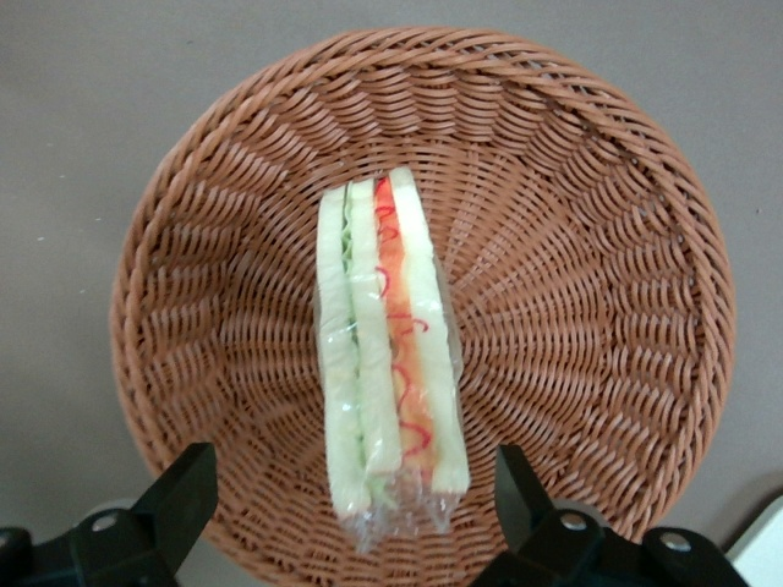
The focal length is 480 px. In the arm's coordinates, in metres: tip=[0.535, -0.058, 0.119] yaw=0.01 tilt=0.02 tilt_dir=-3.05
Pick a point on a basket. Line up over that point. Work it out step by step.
Basket: pixel (578, 237)
Where the gripper would land: (359, 451)
Error right in the image: about 0.110 m
Error up in the image: about 0.068 m
Image right, in the arm's axes = (cos(yaw), sin(yaw)) = (cos(0.01), sin(0.01)) = (1.000, 0.010)
Image up, in the arm's axes = (-sin(yaw), cos(yaw)) = (-0.010, 1.000)
Move = error right * image right + error up * image up = 0.110 * (1.000, 0.010) + 0.068 * (-0.010, 1.000) = (0.109, 0.069) m
Target = tip + move = (0.535, -0.058) + (0.109, 0.069) = (0.644, 0.011) m
Distance to move = sqrt(0.109^2 + 0.069^2) = 0.129 m
Already lined up (within 0.02 m)? 0.129 >= 0.02, so no
